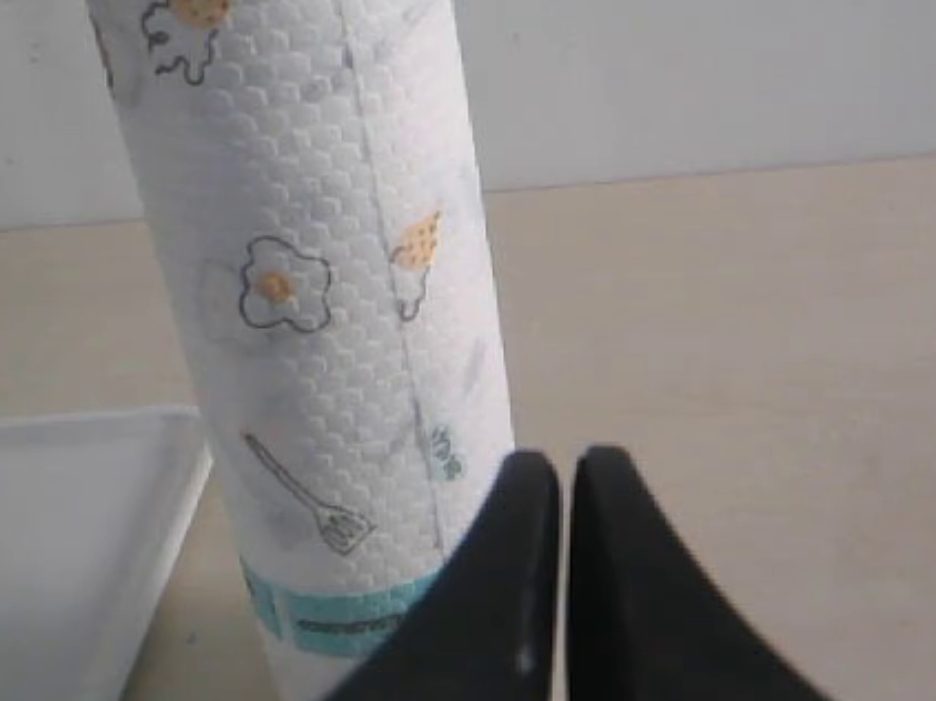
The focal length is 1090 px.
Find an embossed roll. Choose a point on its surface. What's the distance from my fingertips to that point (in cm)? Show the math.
Where the fingertips would meet: at (568, 525), depth ≈ 12.0 cm
Embossed roll: at (278, 38), depth ≈ 22.2 cm
Forward = object depth - fingertip depth = 22.2 - 12.0 = 10.2 cm
Right of the fingertips ≈ -5.9 cm
Down from the fingertips ≈ -7.2 cm
Straight-line distance = √(forward² + right² + down²) = √(10.2² + (-5.9)² + (-7.2)²) = 13.8 cm
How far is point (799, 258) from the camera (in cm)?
59.9
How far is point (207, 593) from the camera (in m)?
0.403
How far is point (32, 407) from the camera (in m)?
0.527
